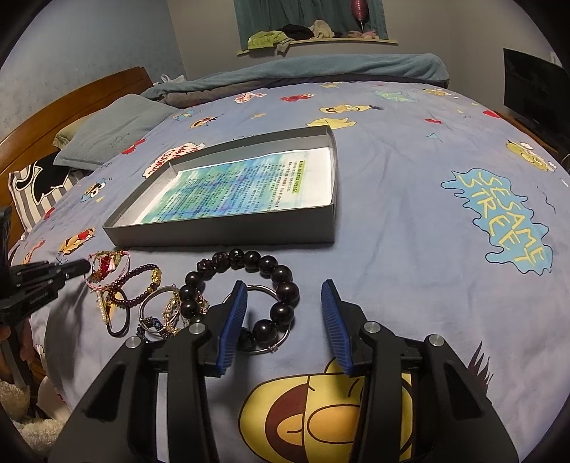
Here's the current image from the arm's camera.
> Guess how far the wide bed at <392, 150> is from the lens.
26.4 centimeters
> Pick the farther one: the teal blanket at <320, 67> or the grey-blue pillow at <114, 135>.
the teal blanket
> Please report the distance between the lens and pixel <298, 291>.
13.6 centimeters
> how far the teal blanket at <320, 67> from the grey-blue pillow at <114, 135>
105.5 centimeters
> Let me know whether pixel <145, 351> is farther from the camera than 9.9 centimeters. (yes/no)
no
